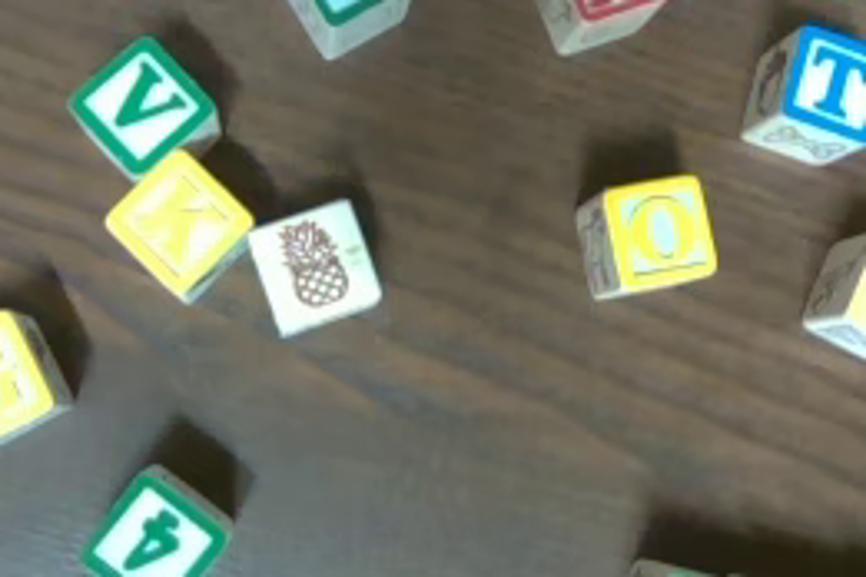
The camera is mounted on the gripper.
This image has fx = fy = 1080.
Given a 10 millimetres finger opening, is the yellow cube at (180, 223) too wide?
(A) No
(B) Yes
B
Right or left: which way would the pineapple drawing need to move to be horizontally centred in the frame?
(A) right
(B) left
A
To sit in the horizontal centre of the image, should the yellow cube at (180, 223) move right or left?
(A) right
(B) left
A
